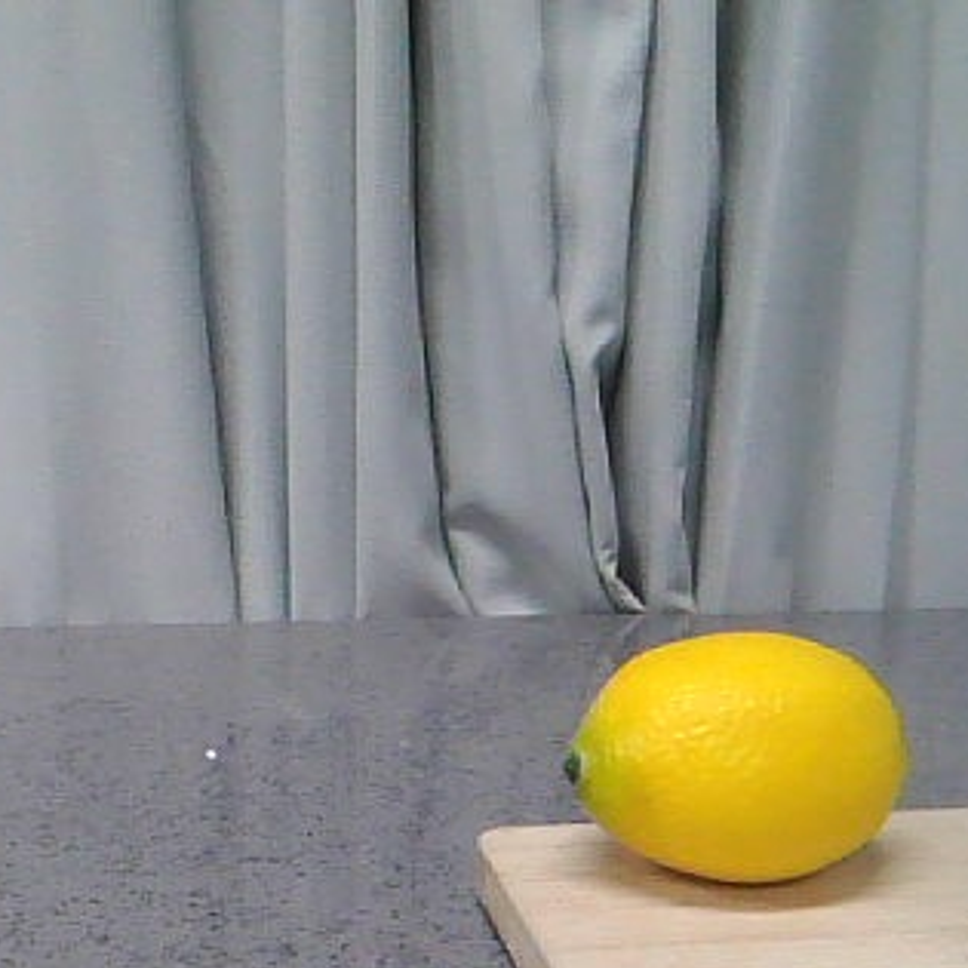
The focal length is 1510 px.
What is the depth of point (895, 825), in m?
0.443
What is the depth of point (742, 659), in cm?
38.0
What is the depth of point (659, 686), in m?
0.378
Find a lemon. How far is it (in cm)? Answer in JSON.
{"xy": [742, 754], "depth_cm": 36.6}
